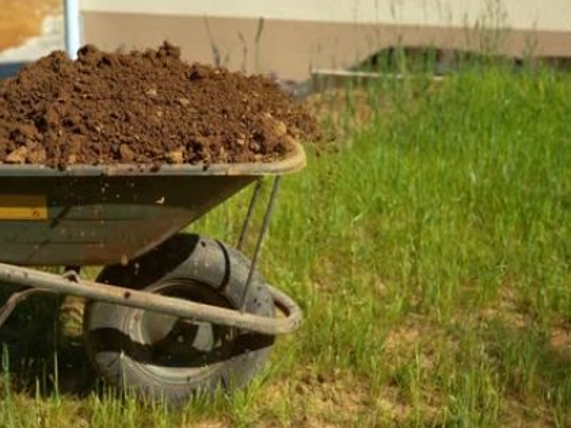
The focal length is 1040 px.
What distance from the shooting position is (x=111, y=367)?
9.43ft

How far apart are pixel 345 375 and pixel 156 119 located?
1.03m

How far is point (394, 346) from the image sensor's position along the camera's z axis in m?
3.36

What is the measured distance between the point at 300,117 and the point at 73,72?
0.63 metres

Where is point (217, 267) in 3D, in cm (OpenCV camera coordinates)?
(-19, 15, 286)

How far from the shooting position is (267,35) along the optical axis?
719cm

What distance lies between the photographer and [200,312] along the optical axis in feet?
8.86

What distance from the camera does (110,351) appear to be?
287cm

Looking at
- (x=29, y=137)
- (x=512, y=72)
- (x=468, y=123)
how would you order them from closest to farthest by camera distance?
(x=29, y=137) < (x=468, y=123) < (x=512, y=72)

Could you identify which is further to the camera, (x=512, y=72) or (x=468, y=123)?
(x=512, y=72)

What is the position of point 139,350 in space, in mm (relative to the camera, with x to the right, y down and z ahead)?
(-414, 385, 2928)

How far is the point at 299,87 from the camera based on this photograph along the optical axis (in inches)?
271

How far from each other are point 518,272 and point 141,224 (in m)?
1.76

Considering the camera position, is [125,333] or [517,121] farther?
[517,121]

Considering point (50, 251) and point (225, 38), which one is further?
point (225, 38)

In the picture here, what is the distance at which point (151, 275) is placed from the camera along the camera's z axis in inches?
112

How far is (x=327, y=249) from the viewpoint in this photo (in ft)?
13.1

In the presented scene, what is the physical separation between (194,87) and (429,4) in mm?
4420

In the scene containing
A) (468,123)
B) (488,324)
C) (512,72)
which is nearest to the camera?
(488,324)

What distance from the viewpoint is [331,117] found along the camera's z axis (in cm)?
550

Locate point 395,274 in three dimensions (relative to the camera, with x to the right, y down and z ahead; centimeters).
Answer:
(40, 22, 380)

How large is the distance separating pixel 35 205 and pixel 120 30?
483cm

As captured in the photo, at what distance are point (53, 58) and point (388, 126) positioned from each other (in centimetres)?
264
